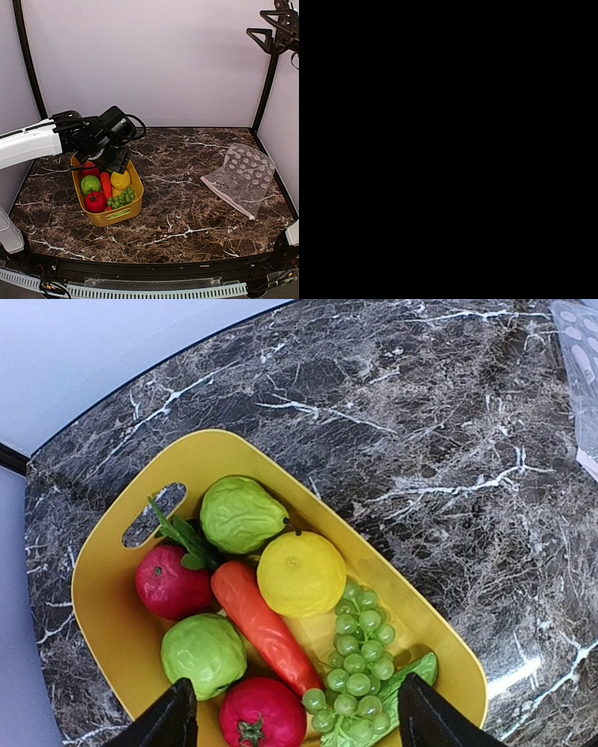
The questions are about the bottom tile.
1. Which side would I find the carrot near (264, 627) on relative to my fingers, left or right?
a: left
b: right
a: left
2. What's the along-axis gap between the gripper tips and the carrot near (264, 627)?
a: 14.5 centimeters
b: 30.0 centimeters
a: 14.5 centimeters
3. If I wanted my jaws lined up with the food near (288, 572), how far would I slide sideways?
Left: 0.5 centimeters
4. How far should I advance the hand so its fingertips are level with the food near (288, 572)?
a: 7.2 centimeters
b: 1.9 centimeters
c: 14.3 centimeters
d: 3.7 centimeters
c: 14.3 centimeters
